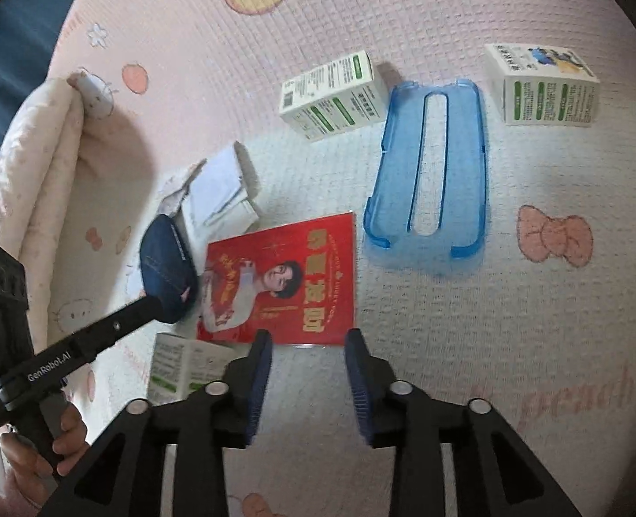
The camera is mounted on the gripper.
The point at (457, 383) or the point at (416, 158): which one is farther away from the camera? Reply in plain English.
the point at (416, 158)
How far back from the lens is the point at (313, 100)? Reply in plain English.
It's about 7.4 in away.
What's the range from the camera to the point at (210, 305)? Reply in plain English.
Its depth is about 8.4 in.
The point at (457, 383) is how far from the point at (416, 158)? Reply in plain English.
Roughly 5.6 in in a straight line.
